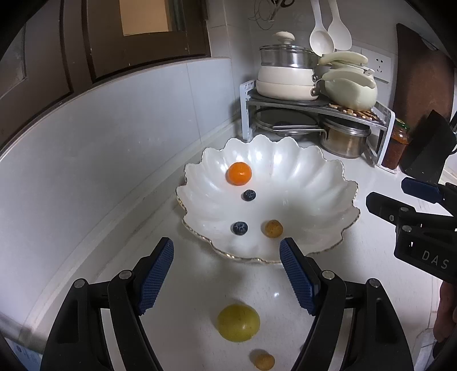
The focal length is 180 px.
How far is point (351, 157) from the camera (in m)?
0.385
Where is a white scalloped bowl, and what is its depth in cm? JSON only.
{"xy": [302, 189], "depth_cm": 31.0}
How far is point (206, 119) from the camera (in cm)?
39.9
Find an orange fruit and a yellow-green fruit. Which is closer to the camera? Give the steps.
Orange fruit: at (238, 173), depth ~ 31.8 cm
Yellow-green fruit: at (238, 322), depth ~ 13.8 cm
Comparison: 13.8 < 31.8
Answer: yellow-green fruit
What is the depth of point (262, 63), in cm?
35.1
